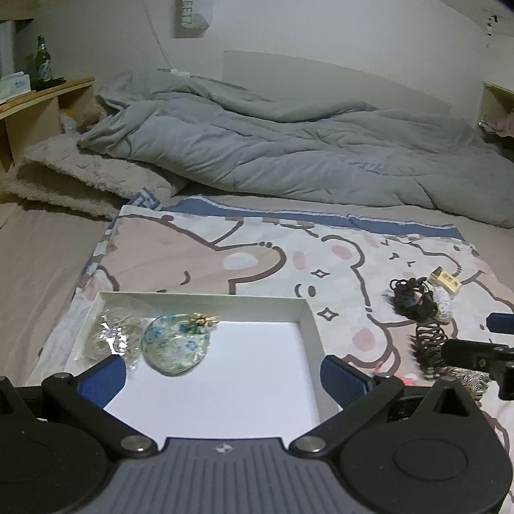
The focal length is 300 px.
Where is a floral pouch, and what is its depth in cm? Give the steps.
Location: (176, 346)
Endpoints: (144, 330), (207, 352)
Size in pixels = sqrt((207 - 144)**2 + (352 - 330)**2) = 67 px
Physical size ~ 8.9 cm
Distance from the camera = focal length * physical size / size in pixels = 300 * 8.9 / 67 = 39.9 cm
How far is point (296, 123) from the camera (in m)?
0.921
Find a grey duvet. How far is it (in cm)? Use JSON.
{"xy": [303, 146], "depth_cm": 80.7}
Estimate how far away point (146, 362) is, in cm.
37.8
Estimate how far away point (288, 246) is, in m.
0.576
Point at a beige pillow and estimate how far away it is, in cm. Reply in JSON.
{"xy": [78, 185], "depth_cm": 63.6}
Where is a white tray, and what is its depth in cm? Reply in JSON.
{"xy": [207, 301], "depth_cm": 42.3}
